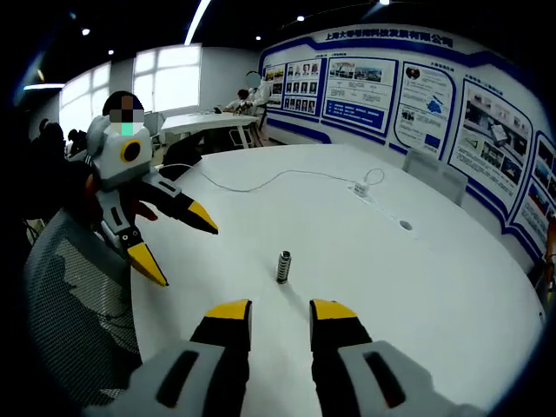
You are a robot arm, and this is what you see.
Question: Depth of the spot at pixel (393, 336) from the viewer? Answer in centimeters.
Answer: 17.9 cm

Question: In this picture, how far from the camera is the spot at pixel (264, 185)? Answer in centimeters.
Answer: 49.7 cm

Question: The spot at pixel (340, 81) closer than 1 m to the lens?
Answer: No

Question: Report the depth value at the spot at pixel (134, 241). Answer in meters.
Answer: 0.139 m

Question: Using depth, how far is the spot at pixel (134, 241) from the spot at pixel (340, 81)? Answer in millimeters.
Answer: 2880 mm

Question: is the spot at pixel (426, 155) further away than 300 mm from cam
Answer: Yes

